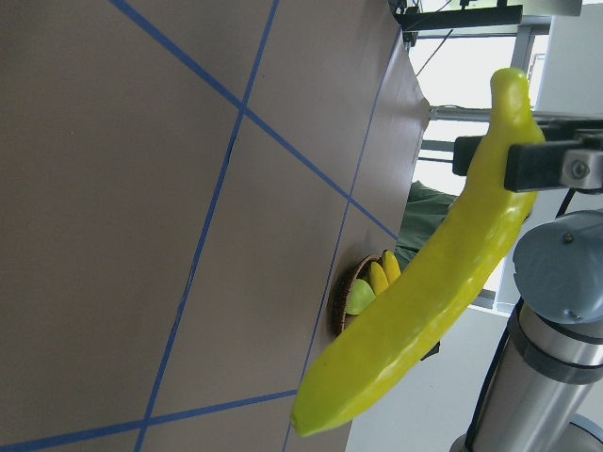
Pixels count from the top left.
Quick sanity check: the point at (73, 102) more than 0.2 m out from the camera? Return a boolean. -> True
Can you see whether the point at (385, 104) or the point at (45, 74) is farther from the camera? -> The point at (385, 104).
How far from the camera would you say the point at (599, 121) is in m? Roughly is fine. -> 0.24 m.
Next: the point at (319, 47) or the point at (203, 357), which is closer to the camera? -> The point at (203, 357).
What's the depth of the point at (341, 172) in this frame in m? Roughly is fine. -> 0.85 m.
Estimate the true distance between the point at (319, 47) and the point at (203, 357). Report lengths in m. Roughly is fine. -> 0.50 m.
